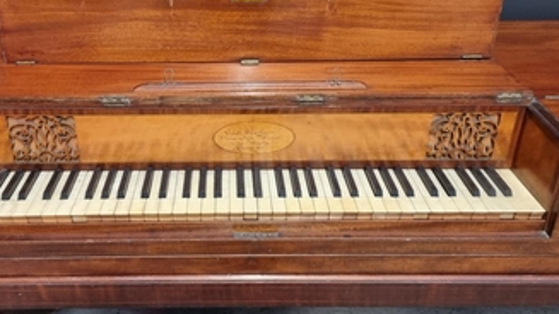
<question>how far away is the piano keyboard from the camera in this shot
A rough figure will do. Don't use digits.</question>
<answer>One hundred eight centimetres.</answer>
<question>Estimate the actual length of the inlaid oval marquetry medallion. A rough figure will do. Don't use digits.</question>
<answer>Fourteen centimetres.</answer>
